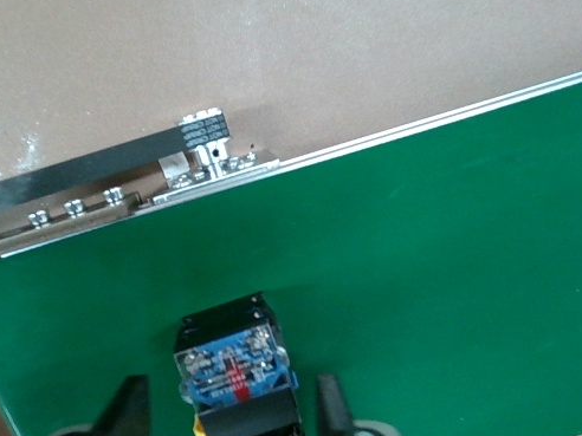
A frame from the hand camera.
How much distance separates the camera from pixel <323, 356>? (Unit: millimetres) 181mm.
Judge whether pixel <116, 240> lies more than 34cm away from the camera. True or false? False.
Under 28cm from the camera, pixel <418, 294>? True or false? True.
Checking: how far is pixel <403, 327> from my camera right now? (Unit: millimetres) 183mm.
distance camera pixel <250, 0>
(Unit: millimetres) 212mm.
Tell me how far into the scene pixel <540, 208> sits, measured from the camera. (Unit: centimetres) 18.0cm.
